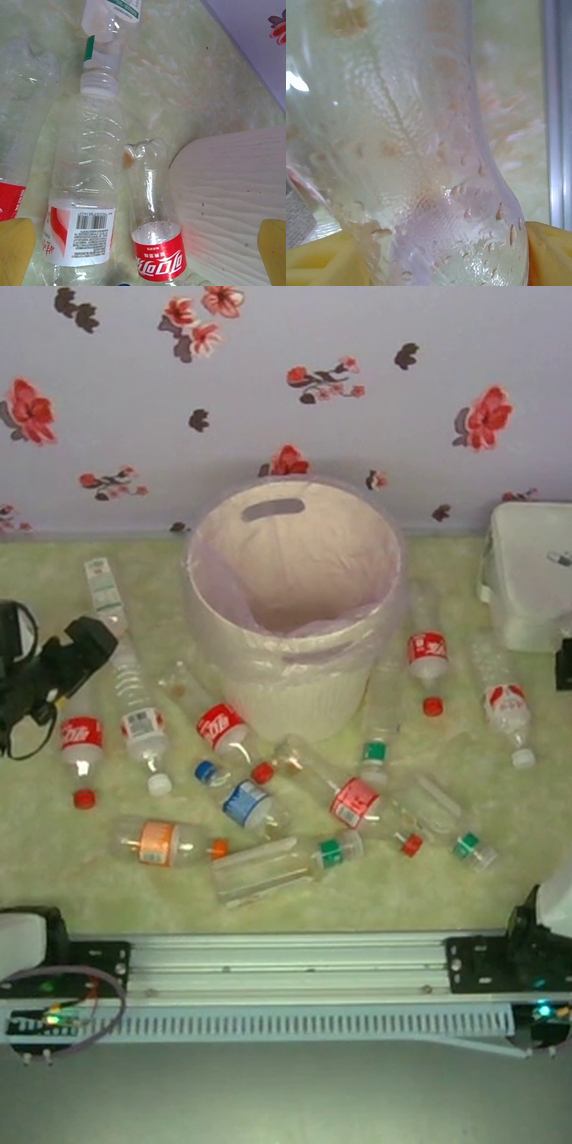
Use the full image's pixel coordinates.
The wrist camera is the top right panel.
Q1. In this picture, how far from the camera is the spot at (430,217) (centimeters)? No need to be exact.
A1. Around 6 cm.

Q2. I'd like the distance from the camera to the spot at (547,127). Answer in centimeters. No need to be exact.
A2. Around 19 cm.

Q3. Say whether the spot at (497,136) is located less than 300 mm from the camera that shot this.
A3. Yes.

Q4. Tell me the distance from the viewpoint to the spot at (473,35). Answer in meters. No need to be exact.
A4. Around 0.16 m.

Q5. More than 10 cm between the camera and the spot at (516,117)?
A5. Yes.

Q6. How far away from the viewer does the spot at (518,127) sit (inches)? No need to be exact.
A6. Around 7 in.

